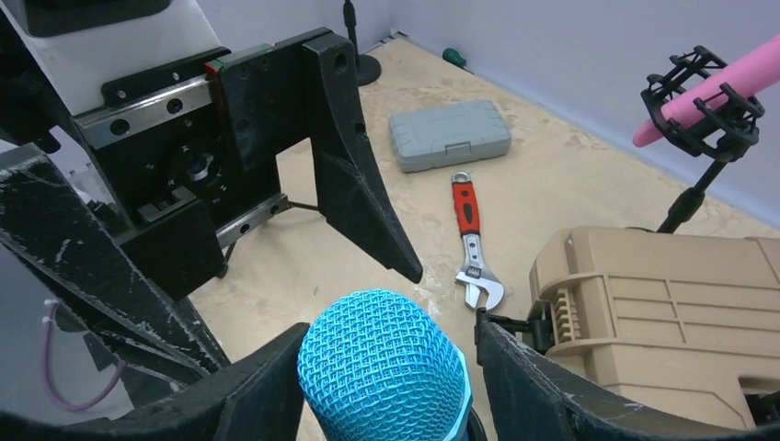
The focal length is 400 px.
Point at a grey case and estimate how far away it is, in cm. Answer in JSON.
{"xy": [456, 133], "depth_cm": 63.4}
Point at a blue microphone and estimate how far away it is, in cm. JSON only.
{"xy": [383, 372], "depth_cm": 9.9}
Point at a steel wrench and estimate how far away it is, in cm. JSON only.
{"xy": [475, 276], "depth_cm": 51.9}
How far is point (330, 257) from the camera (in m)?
0.555
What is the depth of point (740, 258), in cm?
29.2
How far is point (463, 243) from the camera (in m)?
0.554
